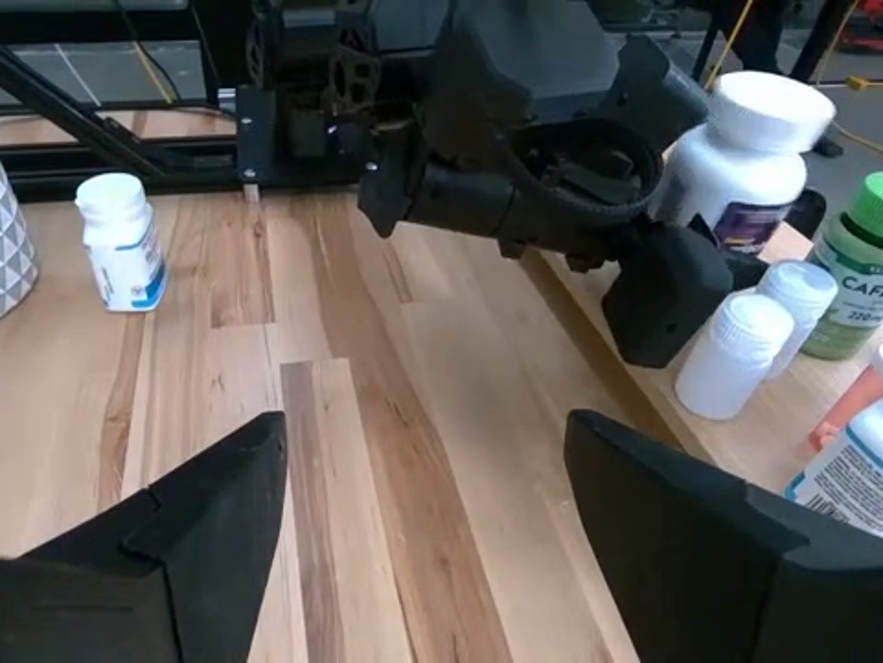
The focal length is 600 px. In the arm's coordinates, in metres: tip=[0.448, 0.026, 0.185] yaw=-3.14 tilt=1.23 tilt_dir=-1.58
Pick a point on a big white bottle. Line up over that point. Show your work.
Big white bottle: at (736, 162)
Where the gripper would land: below the picture
Offset right in the picture ≈ 0.161 m
Offset up in the picture ≈ 0.202 m
Picture right, in the arm's axes = (cos(yaw), sin(yaw)) = (cos(-3.14), sin(-3.14)) = (-1.000, -0.002)
Picture up, in the arm's axes = (-sin(yaw), cos(yaw)) = (0.002, -1.000)
Move = offset right × picture right + offset up × picture up = 0.161 × (-1.000, -0.002) + 0.202 × (0.002, -1.000) = (-0.161, -0.202) m
Goal = tip + move = (0.448, 0.026) + (-0.161, -0.202) = (0.287, -0.176) m
Distance to move = √((-0.161)² + (-0.202)²) = 0.258 m
Already lined up (within 0.02 m)? 0.258 ≥ 0.02, so no
